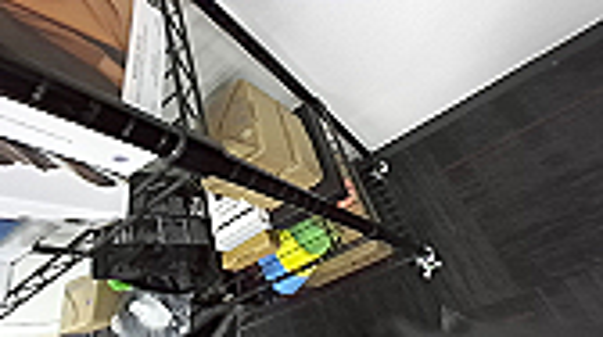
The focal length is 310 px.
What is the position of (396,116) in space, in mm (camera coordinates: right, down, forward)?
(321, -170, 967)

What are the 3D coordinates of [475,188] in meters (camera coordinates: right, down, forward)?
(0.595, 0.054, 1.015)

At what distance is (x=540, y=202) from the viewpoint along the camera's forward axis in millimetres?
916

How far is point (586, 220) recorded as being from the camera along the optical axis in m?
0.85

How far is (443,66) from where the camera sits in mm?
823

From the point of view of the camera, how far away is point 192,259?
0.68 meters

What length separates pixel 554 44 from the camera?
906mm

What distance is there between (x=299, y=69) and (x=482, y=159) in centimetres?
72.5

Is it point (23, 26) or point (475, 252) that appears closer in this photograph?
point (23, 26)

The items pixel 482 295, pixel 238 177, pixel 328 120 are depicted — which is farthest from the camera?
pixel 482 295

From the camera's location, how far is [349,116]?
87.7 cm

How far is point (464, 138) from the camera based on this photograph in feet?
3.50

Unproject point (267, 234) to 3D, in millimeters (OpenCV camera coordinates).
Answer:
(-51, 128, 631)

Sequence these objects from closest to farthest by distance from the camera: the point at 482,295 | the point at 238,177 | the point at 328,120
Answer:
the point at 238,177 → the point at 328,120 → the point at 482,295

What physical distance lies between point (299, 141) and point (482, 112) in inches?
31.38

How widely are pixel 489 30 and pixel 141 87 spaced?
83.9cm

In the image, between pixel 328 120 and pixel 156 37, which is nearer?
pixel 156 37

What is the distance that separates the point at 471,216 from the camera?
39.40 inches

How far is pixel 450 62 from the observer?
82.2 centimetres

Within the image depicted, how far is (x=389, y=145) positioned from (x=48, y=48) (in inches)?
41.62

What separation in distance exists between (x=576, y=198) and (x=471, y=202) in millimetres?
258

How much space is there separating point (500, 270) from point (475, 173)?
305 mm

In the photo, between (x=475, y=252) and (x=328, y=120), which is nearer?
(x=328, y=120)
